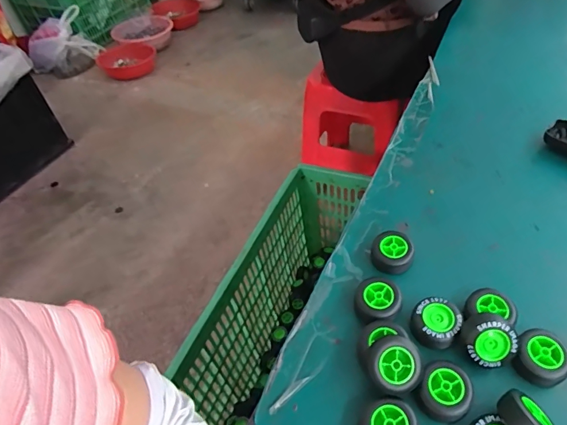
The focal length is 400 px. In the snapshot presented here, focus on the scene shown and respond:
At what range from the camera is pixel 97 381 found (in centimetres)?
25.7

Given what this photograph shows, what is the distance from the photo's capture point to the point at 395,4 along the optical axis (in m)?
0.88

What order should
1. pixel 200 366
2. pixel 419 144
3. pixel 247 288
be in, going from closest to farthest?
pixel 419 144 < pixel 200 366 < pixel 247 288

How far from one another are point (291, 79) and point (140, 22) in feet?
3.56

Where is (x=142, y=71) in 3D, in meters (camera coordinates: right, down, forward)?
(-0.753, -0.765, 2.310)

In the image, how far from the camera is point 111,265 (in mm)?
1370

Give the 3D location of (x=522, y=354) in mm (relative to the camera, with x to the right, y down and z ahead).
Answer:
(220, 131, 347)

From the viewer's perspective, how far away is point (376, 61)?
3.155 feet

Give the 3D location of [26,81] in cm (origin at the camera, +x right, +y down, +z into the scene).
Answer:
(-96.2, -49.8, 166.2)

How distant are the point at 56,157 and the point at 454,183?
5.767ft

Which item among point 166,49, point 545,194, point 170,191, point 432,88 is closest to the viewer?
point 545,194

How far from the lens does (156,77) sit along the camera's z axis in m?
2.24

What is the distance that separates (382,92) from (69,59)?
2.04 m

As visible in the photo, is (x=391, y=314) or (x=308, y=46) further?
(x=308, y=46)

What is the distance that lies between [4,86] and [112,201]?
0.55m

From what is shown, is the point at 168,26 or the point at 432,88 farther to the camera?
the point at 168,26

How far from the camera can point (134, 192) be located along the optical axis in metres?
1.63

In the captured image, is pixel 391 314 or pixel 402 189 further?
pixel 402 189

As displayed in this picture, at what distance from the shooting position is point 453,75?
70.8 centimetres

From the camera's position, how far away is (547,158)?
53.6 centimetres

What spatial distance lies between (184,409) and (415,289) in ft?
0.83

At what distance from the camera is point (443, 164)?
1.820 feet

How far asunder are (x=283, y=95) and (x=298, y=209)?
1172 millimetres
